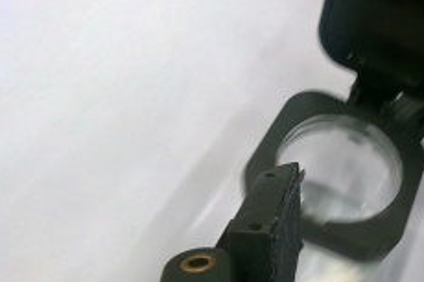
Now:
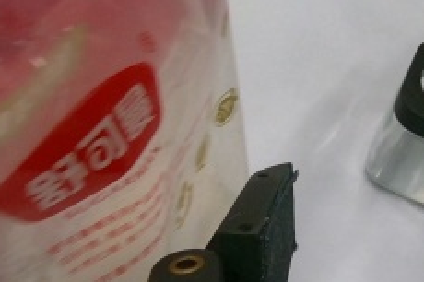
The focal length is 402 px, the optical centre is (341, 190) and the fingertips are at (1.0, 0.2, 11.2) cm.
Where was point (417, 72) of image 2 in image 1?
[280, 135]
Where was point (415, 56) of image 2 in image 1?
[281, 113]
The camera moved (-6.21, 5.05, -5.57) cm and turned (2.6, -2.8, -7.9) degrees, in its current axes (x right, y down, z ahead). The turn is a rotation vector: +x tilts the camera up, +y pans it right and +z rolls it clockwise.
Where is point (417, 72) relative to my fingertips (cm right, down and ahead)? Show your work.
Match in image 1: (280, 135)
Lens distortion: small
Without the rotation = (280, 135) rotated by (-2.6, 2.8, 7.9) degrees = (307, 147)
Shift in x = 307 − 417 = -110 px
Pixels from centre = 307 − 341 = -34 px
Depth = (focal length × move right − pixels from centre × move ahead) ÷ shift = (402 × (-6.21) − (-34) × (-5.57)) ÷ (-110) = (-2496.42 − 189.38) ÷ (-110) = -2685.8 ÷ (-110) = 24.4 cm
Right of the camera = (x − centre x) × depth ÷ focal length = (417 − 341) × 24.4 ÷ 402 = 4.6 cm
Down from the camera = (y − centre y) × depth ÷ focal length = (72 − 190) × 24.4 ÷ 402 = -7.2 cm
Offset = (right, down, depth) − fingertips = (4.6, -7.2, 24.4) − (1.0, 0.2, 11.2) = (3.6, -7.4, 13.2) cm
Between the fingers? no
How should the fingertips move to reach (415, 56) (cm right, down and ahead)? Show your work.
Match in image 1: (281, 113)
Lens distortion: small
Without the rotation = (281, 113) rotated by (-2.6, 2.8, 7.9) degrees = (311, 126)
Shift in x = 311 − 415 = -104 px
Pixels from centre = 311 − 341 = -30 px
Depth = (focal length × move right − pixels from centre × move ahead) ÷ shift = (402 × (-6.21) − (-30) × (-5.57)) ÷ (-104) = (-2496.42 − 167.1) ÷ (-104) = -2663.52 ÷ (-104) = 25.6 cm
Right of the camera = (x − centre x) × depth ÷ focal length = (415 − 341) × 25.6 ÷ 402 = 4.7 cm
Down from the camera = (y − centre y) × depth ÷ focal length = (56 − 190) × 25.6 ÷ 402 = -8.5 cm
Offset = (right, down, depth) − fingertips = (4.7, -8.5, 25.6) − (1.0, 0.2, 11.2) = (3.7, -8.7, 14.4) cm
Between the fingers? no
